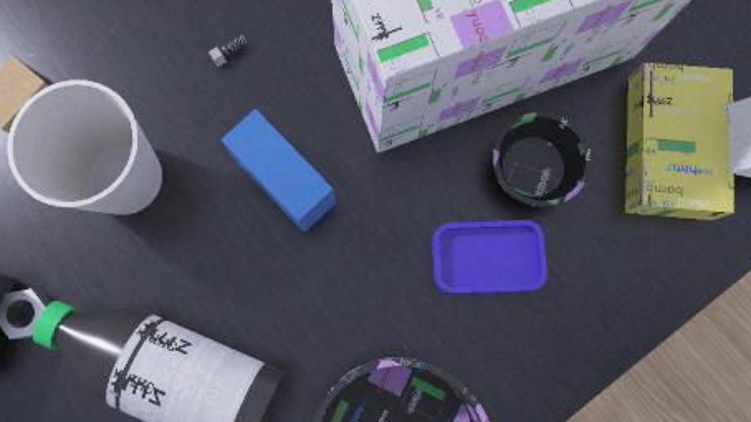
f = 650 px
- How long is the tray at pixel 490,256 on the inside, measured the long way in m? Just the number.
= 0.07
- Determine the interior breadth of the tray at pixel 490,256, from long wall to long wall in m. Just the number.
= 0.04
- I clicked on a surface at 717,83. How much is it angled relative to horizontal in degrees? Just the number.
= 0
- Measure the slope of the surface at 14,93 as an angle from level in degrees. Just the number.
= 36
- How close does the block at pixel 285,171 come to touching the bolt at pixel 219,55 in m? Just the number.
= 0.06
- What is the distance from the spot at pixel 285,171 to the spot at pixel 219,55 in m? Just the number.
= 0.12
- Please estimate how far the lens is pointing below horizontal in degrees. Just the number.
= 79
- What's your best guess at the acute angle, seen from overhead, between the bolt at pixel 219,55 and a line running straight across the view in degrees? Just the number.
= 35
